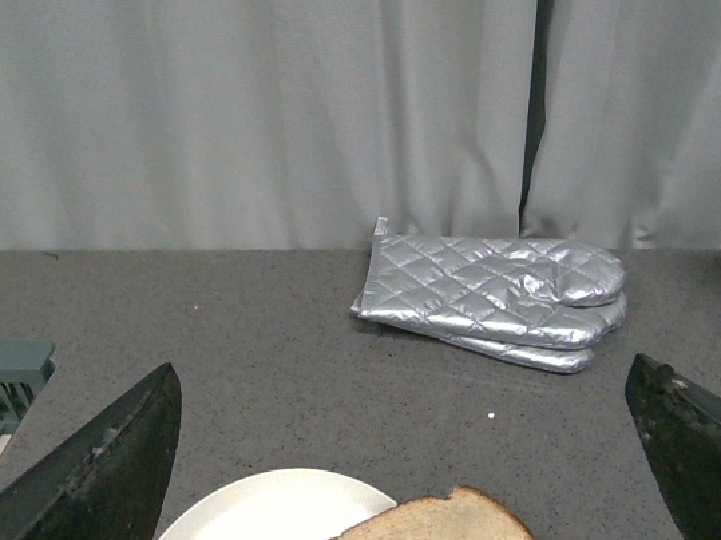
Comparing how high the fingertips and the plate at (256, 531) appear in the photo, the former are higher.
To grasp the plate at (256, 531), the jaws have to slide left.
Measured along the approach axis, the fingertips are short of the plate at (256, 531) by 5.5 inches.
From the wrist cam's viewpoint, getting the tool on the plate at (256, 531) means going down.
